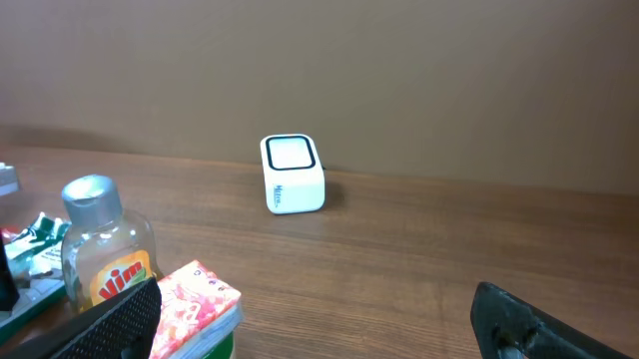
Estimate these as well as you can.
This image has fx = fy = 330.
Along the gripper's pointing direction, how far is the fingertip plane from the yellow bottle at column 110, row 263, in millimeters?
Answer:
Roughly 102 millimeters ahead of the tips.
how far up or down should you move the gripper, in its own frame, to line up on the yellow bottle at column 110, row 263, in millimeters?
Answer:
The gripper should go 73 millimeters down.
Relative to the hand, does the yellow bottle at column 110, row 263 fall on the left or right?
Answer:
Left, as far as I can tell.
